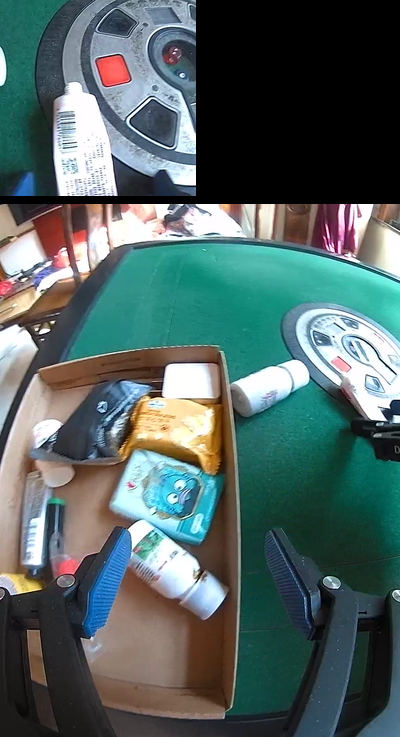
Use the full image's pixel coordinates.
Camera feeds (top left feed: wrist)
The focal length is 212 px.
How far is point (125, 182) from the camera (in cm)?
11.7
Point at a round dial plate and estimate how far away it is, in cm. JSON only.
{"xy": [164, 97], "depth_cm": 13.7}
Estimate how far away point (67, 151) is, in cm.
11.1
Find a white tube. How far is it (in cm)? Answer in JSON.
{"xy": [85, 176], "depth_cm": 10.8}
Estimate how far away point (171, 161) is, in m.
0.121
